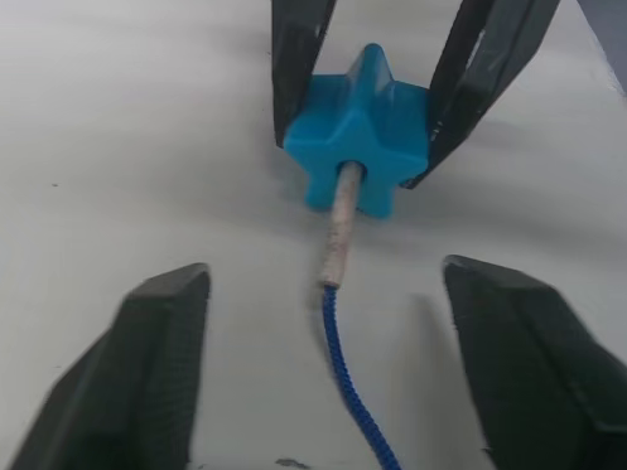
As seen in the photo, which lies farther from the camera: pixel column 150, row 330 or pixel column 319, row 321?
Pixel column 319, row 321
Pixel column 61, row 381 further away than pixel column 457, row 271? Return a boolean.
False
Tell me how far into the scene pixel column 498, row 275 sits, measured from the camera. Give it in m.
About 0.084 m
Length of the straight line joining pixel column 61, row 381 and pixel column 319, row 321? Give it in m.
About 0.054 m
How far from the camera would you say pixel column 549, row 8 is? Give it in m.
About 0.098 m
